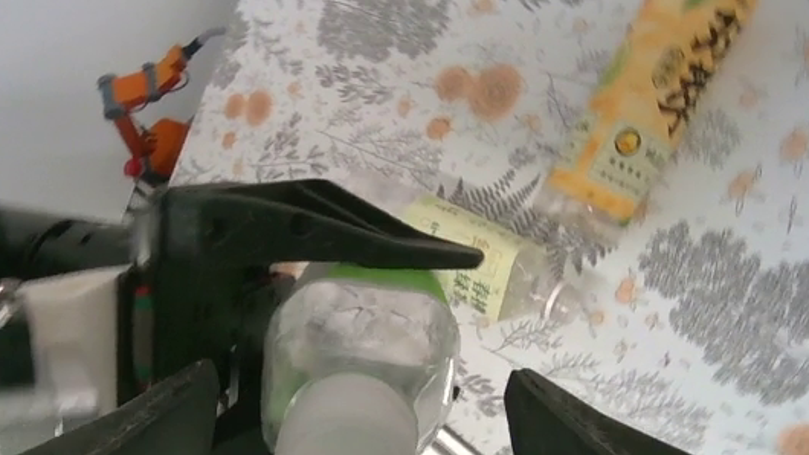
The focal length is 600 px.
If the white bottle cap located at (342, 448) were picked up and set down at the yellow-orange bottle, it would have traveled across the image to the right.
Sliding the yellow-orange bottle over to the white bottle cap located at (342, 448) would move it in the image in this vertical direction: down.
Pushing the yellow-orange bottle to the white bottle cap located at (342, 448) moves it, in depth from the camera, closer
